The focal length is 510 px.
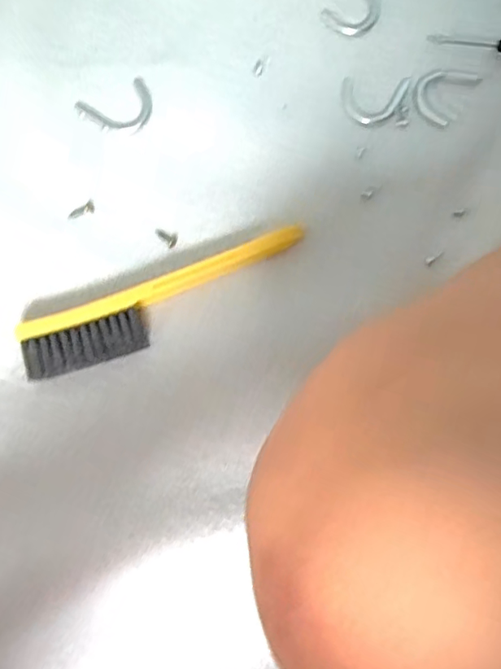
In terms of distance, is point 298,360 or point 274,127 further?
point 274,127

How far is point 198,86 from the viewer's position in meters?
0.329

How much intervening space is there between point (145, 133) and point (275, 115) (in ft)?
0.275

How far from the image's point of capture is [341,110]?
1.088 ft

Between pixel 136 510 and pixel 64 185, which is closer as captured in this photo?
pixel 136 510

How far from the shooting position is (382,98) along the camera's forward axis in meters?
0.333

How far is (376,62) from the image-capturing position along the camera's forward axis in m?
0.337

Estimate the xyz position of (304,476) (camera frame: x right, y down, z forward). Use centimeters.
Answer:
(1.4, 3.7, 13.1)

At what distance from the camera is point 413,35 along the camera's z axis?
1.119ft

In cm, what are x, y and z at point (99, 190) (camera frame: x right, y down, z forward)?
(-9.3, -8.9, 31.4)

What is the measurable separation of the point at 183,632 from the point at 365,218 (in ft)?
0.827

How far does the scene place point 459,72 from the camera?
33.4cm

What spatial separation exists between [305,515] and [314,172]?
0.806 ft

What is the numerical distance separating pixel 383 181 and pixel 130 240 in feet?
0.530

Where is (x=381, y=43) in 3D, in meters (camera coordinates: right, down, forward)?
(0.088, -0.194, 0.340)

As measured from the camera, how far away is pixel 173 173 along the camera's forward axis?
0.317 m

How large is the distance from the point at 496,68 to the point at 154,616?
15.31 inches

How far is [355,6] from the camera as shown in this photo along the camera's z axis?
0.343 m

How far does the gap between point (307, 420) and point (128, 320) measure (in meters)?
0.165

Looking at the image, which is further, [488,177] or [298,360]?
[488,177]

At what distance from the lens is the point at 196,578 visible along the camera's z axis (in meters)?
0.260
